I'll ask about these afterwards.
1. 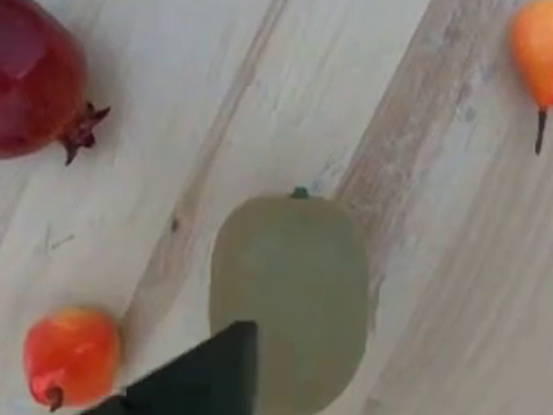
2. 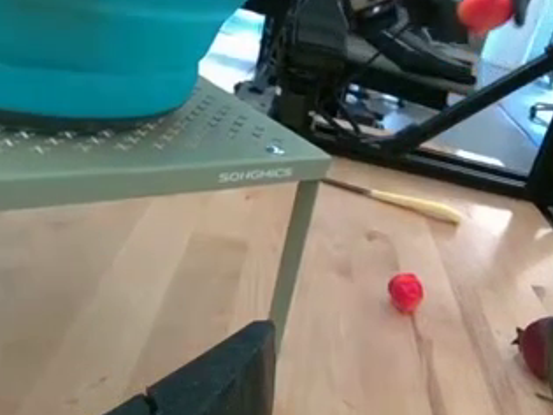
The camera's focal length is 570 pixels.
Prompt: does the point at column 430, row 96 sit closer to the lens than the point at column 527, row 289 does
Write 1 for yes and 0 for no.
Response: 0

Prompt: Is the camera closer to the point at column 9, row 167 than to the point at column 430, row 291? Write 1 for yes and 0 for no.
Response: 1

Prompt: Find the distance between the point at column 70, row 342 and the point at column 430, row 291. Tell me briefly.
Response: Looks like 0.295 m.

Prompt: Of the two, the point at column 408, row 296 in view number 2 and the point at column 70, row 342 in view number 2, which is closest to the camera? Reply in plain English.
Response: Going with the point at column 70, row 342 in view number 2.

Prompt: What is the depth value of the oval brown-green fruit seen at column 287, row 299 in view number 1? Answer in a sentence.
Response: I'd estimate 0.158 m.

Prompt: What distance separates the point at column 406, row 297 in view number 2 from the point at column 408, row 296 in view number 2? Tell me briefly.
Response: Roughly 0.002 m.

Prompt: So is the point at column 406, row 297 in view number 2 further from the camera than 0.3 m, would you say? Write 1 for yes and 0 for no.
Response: 1

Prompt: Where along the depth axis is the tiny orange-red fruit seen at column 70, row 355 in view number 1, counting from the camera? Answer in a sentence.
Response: Its depth is about 0.184 m.

